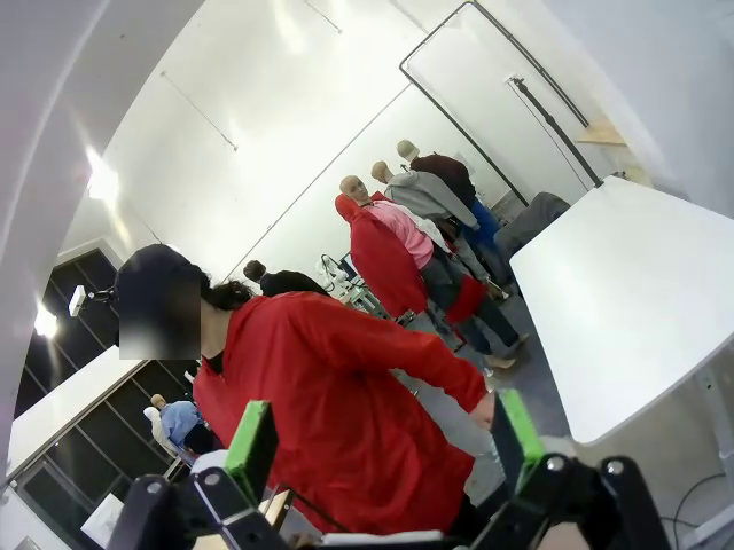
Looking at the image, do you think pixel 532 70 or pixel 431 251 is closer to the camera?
pixel 431 251

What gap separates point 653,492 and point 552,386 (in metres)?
1.079

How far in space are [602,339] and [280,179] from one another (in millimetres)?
4572

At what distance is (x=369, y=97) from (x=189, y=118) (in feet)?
7.642

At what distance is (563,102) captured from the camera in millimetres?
3302

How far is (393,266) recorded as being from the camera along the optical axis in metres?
2.527

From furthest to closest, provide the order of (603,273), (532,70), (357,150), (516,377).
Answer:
(357,150)
(532,70)
(516,377)
(603,273)

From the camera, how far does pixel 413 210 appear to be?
3404mm

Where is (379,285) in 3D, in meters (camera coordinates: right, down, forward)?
(0.071, -0.008, 2.598)

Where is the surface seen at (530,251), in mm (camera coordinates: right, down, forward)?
(660, -145, 1586)

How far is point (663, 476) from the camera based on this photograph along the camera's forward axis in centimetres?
112.5

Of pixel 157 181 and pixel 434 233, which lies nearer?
pixel 434 233

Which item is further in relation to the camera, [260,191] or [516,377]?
[260,191]

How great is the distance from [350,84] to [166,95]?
2.442m

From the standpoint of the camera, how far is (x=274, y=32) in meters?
3.994

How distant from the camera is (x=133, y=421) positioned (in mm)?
5967

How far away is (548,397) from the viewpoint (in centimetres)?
214.2

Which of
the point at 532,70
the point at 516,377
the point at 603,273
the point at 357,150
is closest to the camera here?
the point at 603,273

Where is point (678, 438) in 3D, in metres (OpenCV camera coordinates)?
(1.197, 0.583, 1.192)

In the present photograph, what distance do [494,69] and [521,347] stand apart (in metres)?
2.534

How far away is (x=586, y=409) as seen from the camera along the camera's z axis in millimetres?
710

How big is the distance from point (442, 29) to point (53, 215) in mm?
3527

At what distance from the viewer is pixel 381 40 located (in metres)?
3.910
